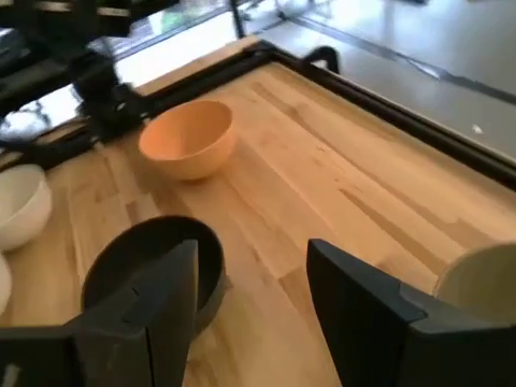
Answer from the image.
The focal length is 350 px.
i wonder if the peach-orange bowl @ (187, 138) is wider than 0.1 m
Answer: yes
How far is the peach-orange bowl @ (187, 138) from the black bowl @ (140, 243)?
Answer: about 0.237 m
